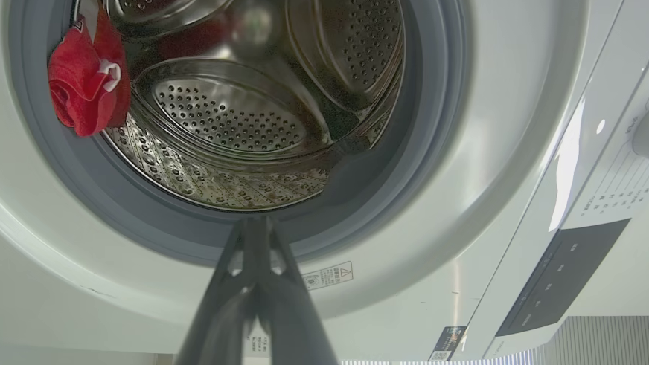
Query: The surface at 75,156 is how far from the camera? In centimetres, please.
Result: 29.1 centimetres
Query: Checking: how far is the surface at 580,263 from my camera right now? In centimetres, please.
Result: 40.6 centimetres
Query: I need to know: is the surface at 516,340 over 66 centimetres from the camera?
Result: Nope
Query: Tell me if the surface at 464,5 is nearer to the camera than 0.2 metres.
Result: Nope
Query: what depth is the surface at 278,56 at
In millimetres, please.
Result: 641 millimetres
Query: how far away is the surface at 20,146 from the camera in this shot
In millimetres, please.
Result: 281 millimetres
